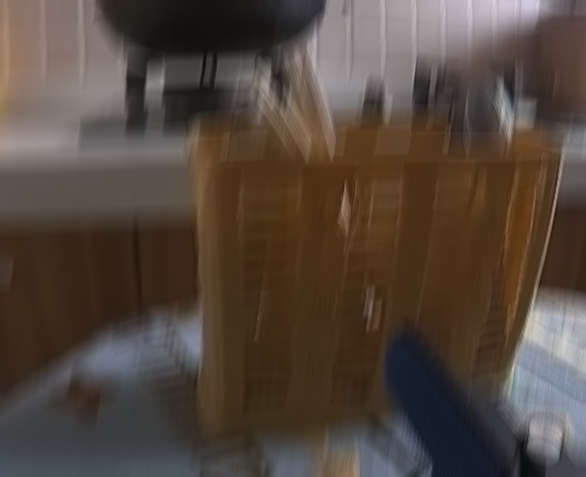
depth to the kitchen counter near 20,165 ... 13 inches
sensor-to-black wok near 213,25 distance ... 21 inches
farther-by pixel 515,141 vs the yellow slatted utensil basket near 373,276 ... 2 inches
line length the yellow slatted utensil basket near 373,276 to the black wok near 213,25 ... 16 inches
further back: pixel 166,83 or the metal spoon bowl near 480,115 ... pixel 166,83
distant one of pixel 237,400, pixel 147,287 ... pixel 147,287
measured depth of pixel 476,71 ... 41 inches
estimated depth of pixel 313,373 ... 9 inches
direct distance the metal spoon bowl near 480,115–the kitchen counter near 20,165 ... 12 inches
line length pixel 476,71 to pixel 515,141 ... 35 inches
